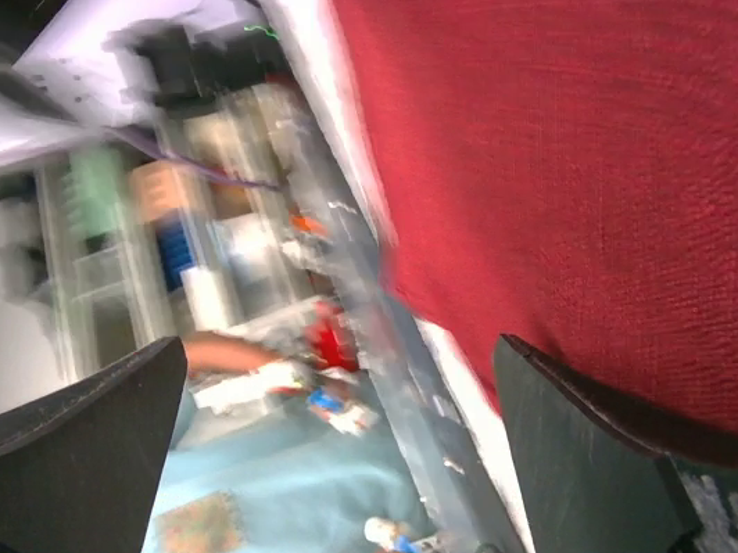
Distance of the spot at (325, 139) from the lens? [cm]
Close to 45 centimeters.
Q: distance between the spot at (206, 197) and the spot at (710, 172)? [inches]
That's roughly 109 inches.
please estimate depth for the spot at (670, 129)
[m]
That's 0.08 meters.
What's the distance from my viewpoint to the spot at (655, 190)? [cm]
The spot at (655, 190) sits about 9 centimeters away.
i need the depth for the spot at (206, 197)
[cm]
267 centimeters from the camera.
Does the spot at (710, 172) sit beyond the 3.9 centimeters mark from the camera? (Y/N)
Y
